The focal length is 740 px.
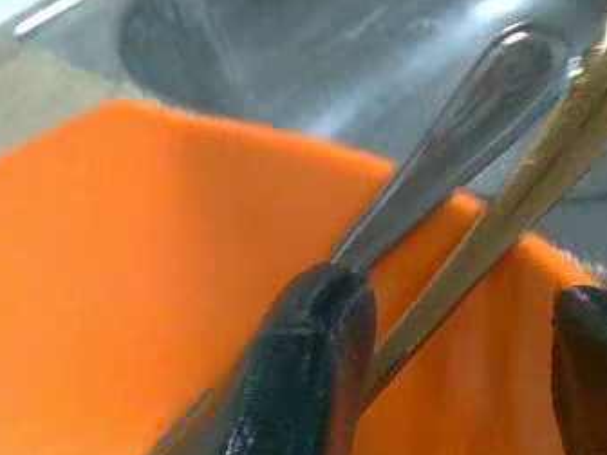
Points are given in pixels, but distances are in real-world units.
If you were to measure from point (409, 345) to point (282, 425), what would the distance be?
0.065 meters

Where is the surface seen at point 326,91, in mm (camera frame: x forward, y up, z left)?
(553, 101, -18)

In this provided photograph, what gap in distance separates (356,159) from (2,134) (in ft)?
0.719

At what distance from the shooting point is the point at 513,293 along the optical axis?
11.7 cm

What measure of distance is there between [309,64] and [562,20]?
241 mm

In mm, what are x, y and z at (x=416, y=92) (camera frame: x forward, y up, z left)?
(584, 107, -91)

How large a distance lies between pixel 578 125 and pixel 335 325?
6.1 cm

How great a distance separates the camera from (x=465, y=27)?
0.621m

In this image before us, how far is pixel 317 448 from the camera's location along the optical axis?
0.063 metres

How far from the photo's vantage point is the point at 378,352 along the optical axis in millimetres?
127

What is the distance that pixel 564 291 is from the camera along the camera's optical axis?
93mm

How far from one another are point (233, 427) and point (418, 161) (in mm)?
73

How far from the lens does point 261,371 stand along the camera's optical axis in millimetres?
71

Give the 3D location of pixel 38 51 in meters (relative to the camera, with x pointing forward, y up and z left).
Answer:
(0.354, 0.080, 0.120)

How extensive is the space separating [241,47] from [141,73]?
10.8cm

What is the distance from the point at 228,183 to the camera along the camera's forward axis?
168mm

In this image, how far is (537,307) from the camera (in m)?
0.113

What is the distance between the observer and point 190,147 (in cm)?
18.4
